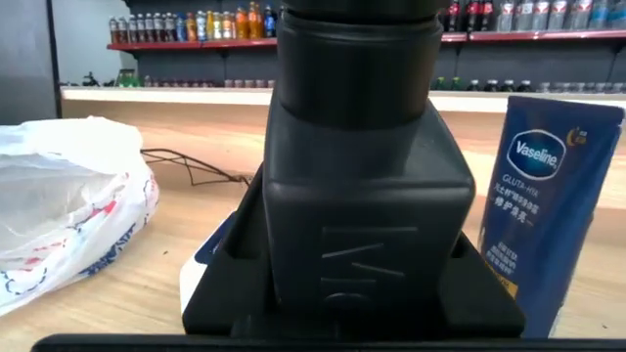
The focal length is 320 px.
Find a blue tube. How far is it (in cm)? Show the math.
Location: (548, 196)
Edge pixels: (486, 203), (588, 225)
Size in pixels = √((588 − 486)² + (225 − 203)²) = 104 px
True size ≈ 6.7 cm
Distance = focal length × true size / size in pixels = 320 × 6.7 / 104 = 20.6 cm
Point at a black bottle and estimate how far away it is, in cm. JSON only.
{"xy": [357, 186], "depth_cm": 5.6}
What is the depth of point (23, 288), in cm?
29.6
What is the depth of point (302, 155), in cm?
6.0
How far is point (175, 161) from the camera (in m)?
0.70
